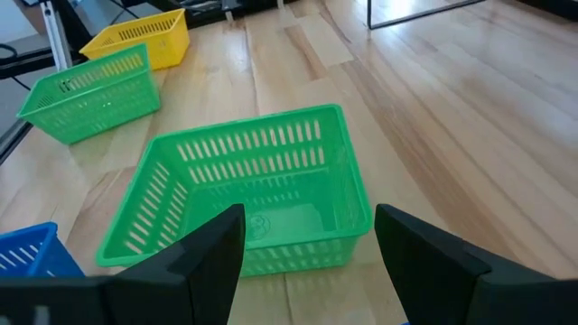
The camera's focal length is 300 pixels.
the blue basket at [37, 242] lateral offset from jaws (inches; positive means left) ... +6.8
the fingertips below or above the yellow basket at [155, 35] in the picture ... below
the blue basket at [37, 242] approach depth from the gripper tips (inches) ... 2.5
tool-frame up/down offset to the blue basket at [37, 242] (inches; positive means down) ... +2.3
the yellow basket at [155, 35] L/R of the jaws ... left
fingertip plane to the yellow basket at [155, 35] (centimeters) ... 38.0
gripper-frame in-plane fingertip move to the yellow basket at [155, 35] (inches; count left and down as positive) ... (+8.1, -3.3)
